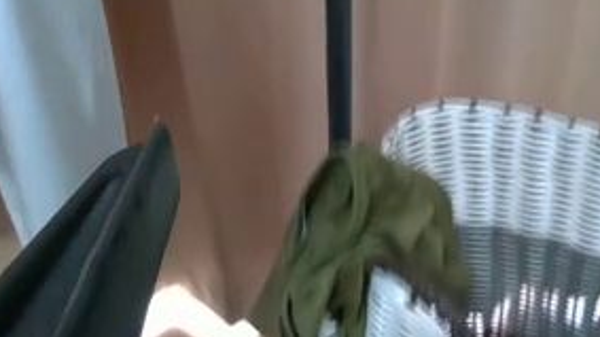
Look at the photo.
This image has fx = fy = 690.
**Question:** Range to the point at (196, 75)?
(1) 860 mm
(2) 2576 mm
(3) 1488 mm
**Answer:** (1) 860 mm

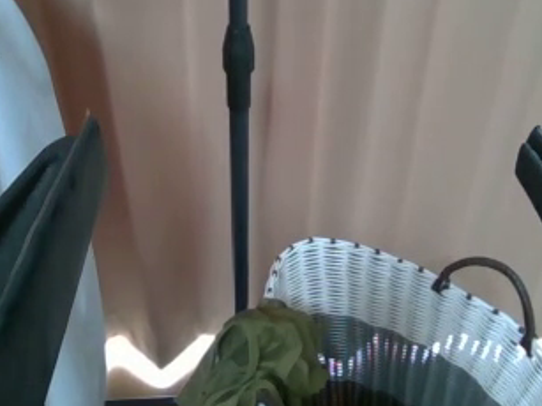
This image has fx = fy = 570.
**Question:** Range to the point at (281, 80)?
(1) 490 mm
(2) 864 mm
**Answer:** (2) 864 mm

